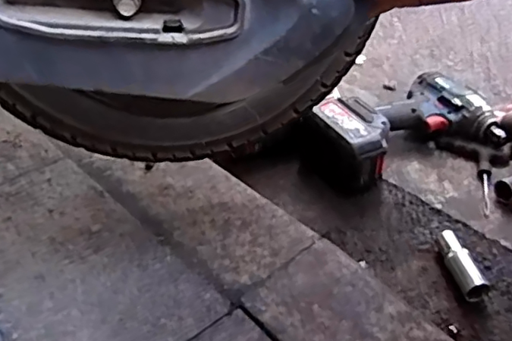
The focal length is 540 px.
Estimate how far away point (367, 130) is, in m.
0.672
